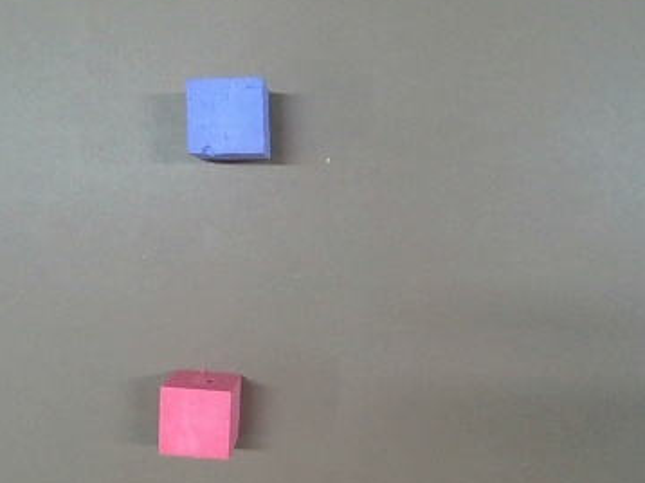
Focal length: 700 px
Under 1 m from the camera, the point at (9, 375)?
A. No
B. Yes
B.
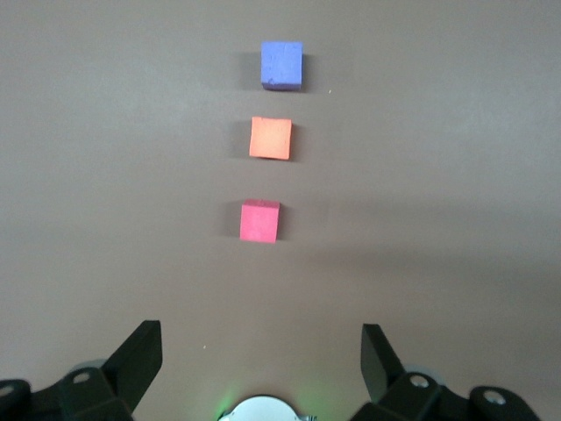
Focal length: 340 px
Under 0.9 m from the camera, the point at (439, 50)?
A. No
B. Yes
B.
